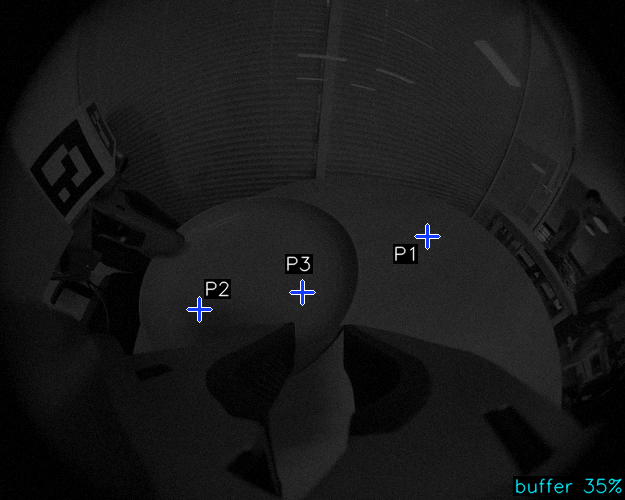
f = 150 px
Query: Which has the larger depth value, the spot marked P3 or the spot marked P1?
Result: The spot marked P1 lies farther out.
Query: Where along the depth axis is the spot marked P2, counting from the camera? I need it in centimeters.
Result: 13.9 centimetres or so.
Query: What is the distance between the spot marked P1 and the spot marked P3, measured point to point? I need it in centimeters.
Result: About 33.5 centimetres apart.
